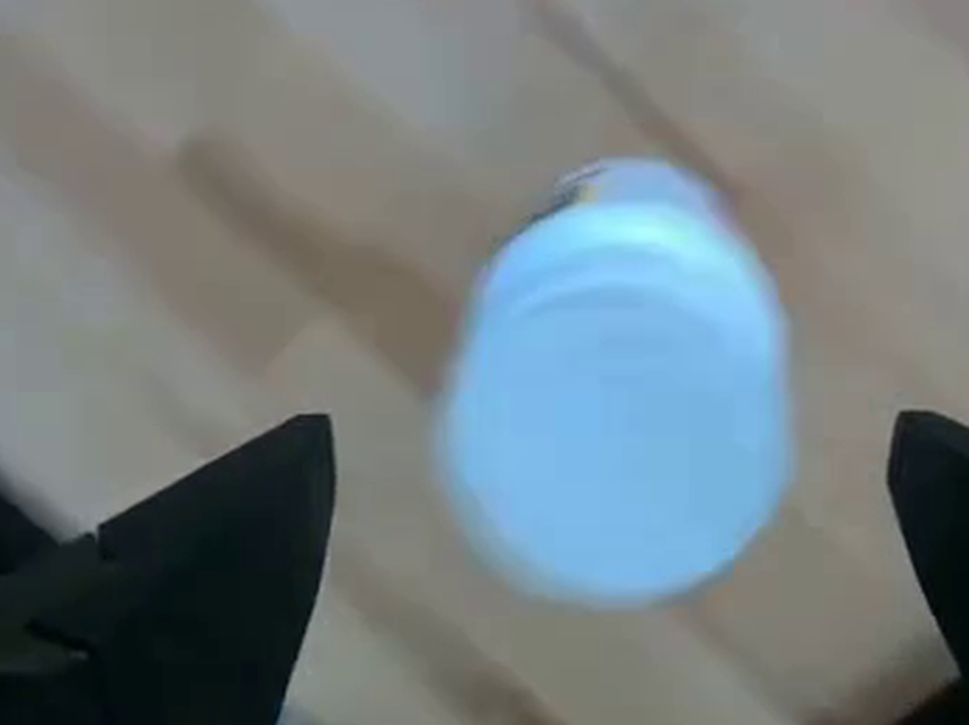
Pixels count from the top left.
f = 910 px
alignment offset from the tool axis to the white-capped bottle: left by 2 millimeters, then up by 5 millimeters
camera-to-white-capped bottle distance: 109 millimeters
